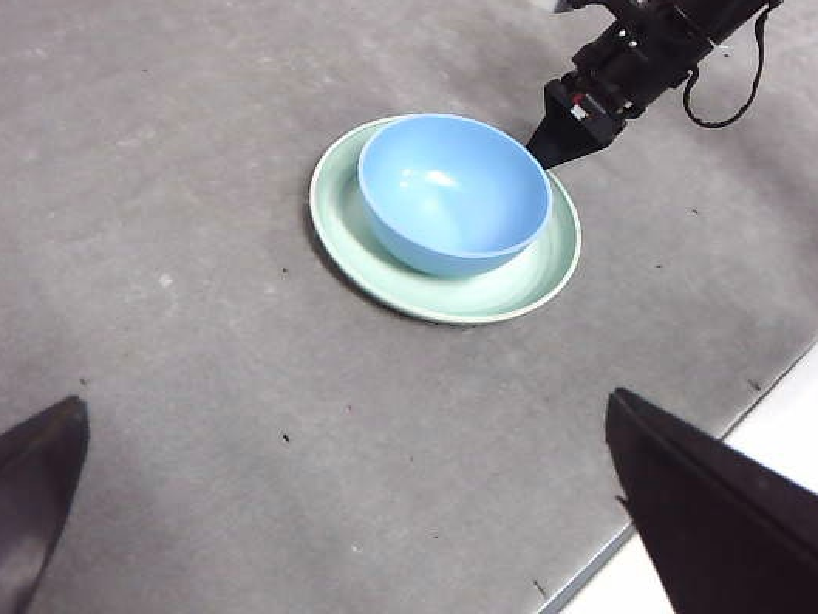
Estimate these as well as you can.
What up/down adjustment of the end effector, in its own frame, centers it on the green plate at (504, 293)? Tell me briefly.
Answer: Shift 5 in down.
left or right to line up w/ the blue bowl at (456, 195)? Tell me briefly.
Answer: Right, as far as I can tell.
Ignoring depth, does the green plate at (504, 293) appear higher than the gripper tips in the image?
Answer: Yes.
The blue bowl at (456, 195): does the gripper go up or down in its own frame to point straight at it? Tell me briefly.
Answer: Move down.
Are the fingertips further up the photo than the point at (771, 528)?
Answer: Yes.
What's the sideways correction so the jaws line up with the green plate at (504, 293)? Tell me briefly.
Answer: That's 4 in right.
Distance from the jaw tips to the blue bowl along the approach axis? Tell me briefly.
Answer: Around 16 in forward.
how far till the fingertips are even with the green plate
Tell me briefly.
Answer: Around 14 in to go.
